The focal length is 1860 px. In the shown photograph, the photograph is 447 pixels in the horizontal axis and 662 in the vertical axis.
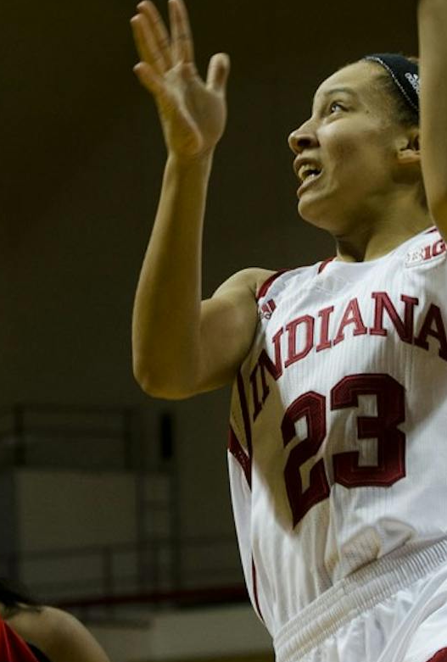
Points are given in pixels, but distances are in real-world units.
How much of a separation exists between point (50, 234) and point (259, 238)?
2371 mm

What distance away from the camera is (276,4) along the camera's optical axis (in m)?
15.4

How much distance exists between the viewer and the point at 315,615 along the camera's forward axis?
311cm

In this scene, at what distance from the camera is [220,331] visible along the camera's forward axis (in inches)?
130

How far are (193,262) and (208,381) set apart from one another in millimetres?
257

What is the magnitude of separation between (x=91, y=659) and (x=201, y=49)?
510 inches

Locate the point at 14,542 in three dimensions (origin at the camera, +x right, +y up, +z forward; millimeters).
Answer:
(-1673, -1693, 14939)

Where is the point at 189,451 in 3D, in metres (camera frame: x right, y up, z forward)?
(-0.30, -1.06, 16.42)

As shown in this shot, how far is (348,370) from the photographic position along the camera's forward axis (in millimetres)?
3156

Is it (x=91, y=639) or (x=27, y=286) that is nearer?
(x=91, y=639)

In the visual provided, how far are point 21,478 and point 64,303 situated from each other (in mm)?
2551

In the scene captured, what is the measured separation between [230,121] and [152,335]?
13.4 meters

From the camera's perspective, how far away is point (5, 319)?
17.2m

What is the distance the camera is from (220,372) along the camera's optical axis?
130 inches

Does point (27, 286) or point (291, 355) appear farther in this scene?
point (27, 286)

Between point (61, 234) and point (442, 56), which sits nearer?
point (442, 56)

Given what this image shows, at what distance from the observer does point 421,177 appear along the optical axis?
11.2 ft

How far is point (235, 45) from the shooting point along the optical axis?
15.9 meters

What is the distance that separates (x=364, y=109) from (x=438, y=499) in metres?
0.76

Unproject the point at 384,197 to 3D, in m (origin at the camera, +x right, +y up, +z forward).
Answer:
(0.29, 0.24, 3.38)

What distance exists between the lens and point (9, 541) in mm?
15001
